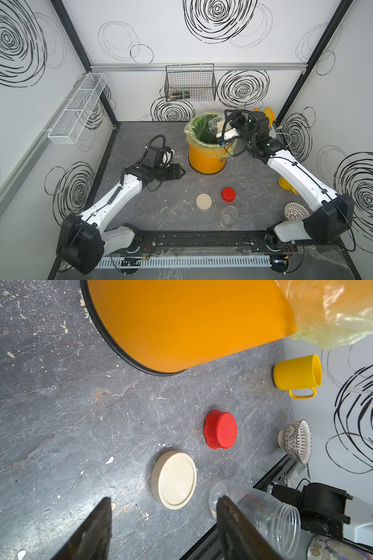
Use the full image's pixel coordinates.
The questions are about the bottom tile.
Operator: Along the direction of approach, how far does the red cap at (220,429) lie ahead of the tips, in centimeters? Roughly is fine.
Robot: 21cm
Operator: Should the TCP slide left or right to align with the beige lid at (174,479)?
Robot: right
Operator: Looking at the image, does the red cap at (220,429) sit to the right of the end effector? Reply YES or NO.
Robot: YES
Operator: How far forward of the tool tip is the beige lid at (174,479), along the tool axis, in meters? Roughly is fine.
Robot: 0.13m
